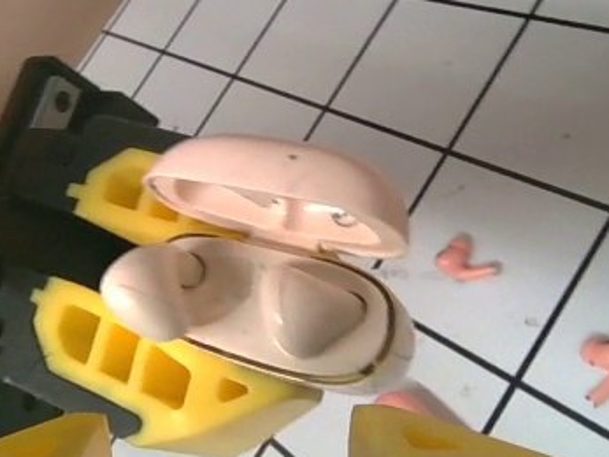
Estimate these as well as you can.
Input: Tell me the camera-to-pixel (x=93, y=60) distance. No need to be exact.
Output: 66 cm
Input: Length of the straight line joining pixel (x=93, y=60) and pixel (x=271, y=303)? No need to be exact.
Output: 60 cm
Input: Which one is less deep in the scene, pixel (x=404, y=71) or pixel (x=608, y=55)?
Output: Pixel (x=608, y=55)
